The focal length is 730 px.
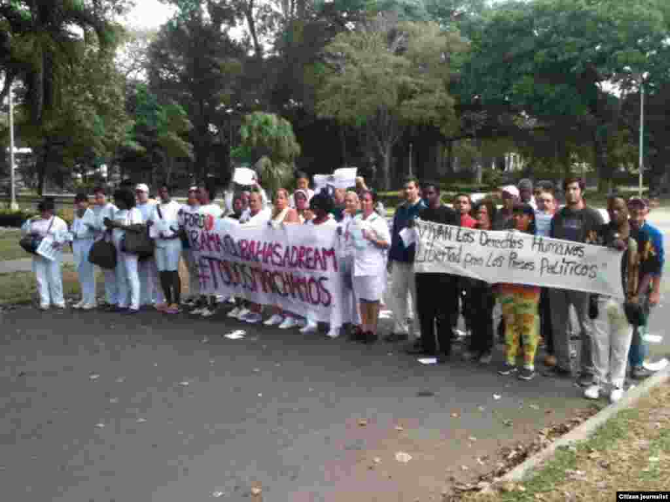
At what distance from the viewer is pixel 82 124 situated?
3572cm

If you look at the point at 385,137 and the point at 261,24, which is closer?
the point at 385,137

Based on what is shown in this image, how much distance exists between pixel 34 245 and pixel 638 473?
8.61m

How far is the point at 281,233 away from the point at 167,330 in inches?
72.7

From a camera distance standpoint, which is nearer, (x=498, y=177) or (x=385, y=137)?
(x=385, y=137)

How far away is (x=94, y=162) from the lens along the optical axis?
49062 mm

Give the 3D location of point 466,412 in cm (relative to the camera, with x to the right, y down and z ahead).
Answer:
(105, 129, 580)

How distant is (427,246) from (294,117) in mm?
50295

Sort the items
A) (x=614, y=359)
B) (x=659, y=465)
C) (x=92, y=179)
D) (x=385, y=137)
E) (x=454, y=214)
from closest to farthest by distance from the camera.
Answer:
(x=659, y=465) < (x=614, y=359) < (x=454, y=214) < (x=385, y=137) < (x=92, y=179)

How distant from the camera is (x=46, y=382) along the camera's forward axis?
677 centimetres

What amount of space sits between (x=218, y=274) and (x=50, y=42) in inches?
243

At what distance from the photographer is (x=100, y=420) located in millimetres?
5668

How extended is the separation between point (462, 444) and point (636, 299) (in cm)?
214

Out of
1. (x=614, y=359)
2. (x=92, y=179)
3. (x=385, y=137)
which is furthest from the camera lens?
(x=92, y=179)

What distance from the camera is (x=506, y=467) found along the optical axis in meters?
4.73

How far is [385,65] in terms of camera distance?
42.2 meters

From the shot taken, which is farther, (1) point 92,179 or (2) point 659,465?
(1) point 92,179

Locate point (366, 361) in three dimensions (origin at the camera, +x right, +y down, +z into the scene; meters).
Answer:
(0.32, 1.13, 7.43)

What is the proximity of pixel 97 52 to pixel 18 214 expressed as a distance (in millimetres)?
10274

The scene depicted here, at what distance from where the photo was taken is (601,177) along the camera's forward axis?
47094 millimetres

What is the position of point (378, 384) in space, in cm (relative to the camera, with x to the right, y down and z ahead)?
(39, 121, 659)

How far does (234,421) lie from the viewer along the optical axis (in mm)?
5617

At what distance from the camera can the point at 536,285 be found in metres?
6.75
